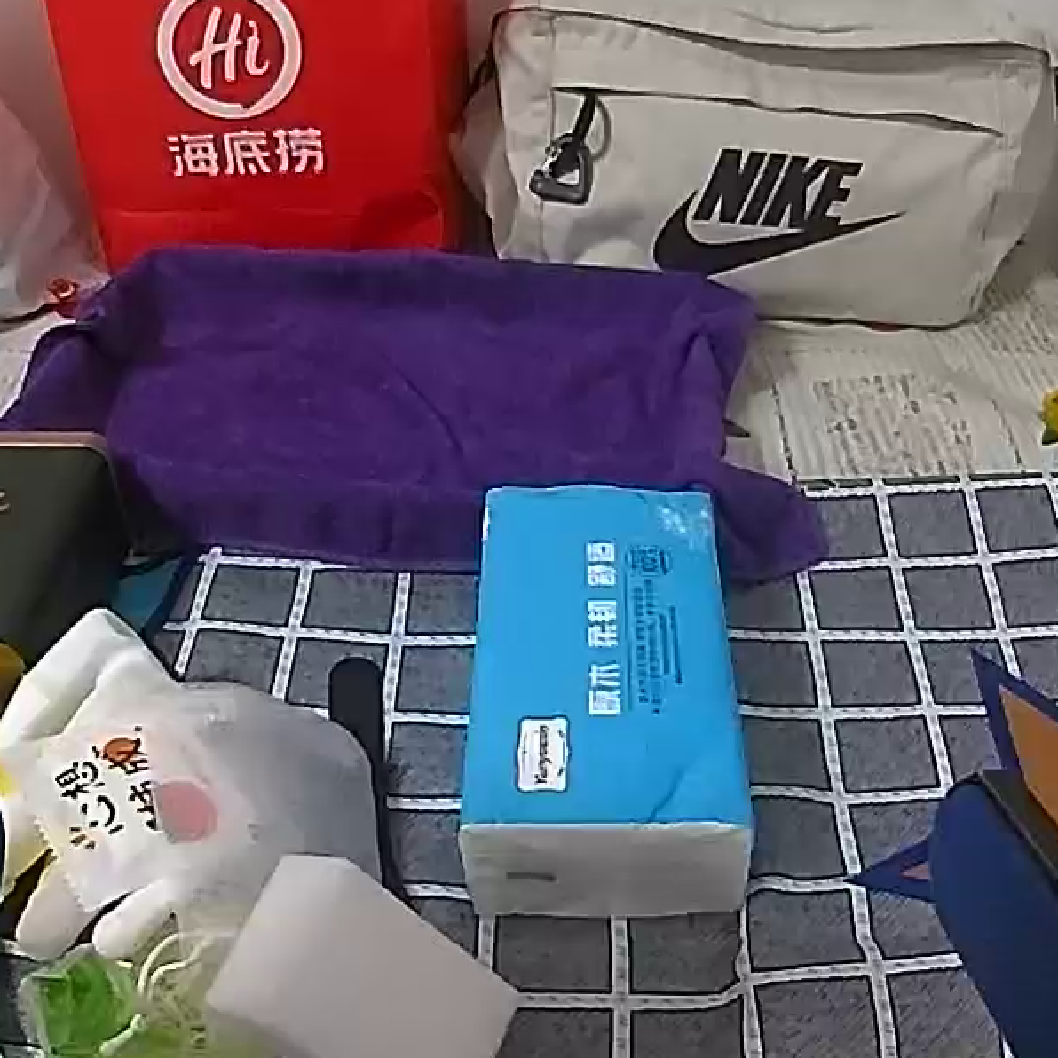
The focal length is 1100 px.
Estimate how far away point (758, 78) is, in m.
0.57
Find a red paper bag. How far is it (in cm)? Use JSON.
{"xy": [252, 2], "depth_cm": 55.2}
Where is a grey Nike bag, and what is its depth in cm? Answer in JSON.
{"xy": [815, 137], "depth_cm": 56.8}
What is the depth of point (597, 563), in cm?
38.3
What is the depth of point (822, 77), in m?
0.57
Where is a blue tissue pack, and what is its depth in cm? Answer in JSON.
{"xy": [607, 778], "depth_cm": 31.3}
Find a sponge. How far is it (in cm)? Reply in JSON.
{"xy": [332, 971], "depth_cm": 26.0}
